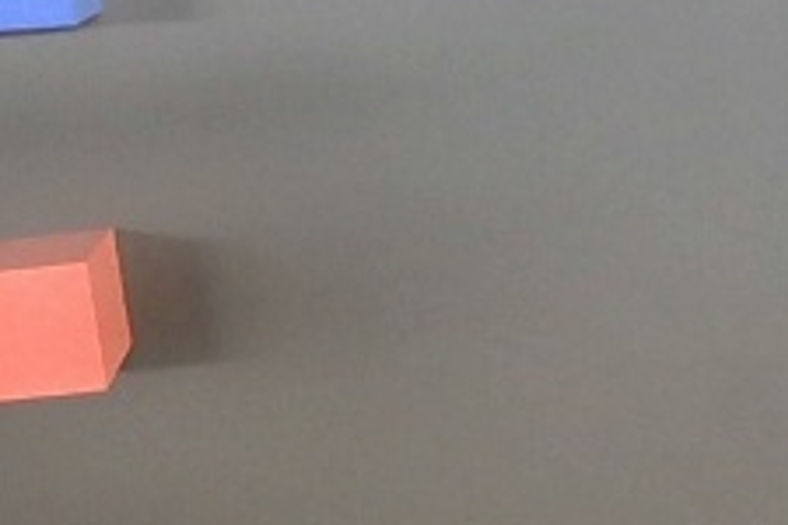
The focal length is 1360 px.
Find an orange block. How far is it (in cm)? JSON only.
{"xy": [40, 302], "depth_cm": 60.1}
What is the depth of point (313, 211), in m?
0.656
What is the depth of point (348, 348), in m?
0.668
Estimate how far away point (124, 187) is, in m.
0.653
